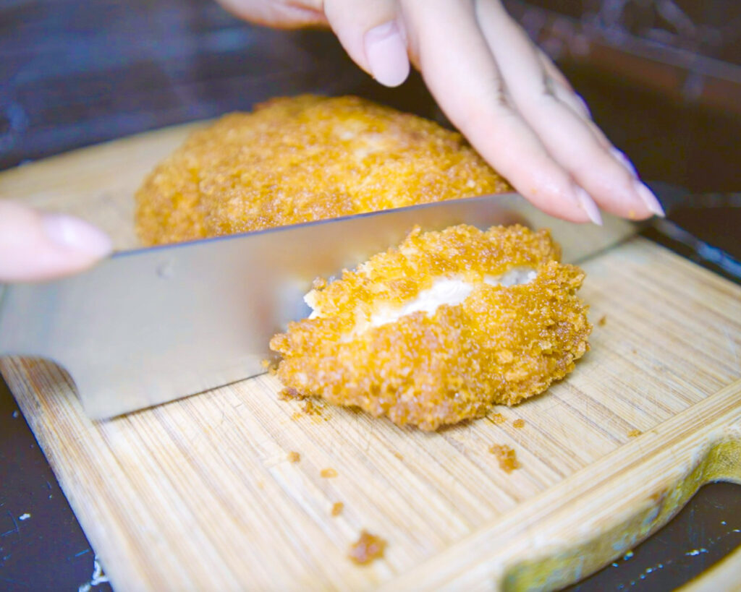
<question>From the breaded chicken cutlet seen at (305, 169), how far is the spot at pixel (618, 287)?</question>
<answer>Roughly 0.116 m.</answer>
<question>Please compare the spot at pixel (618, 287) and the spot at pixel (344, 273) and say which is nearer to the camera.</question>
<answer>The spot at pixel (344, 273).</answer>
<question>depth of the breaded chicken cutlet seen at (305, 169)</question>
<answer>Roughly 0.307 m.</answer>
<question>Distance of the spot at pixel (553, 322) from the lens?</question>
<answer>Roughly 0.282 m.</answer>
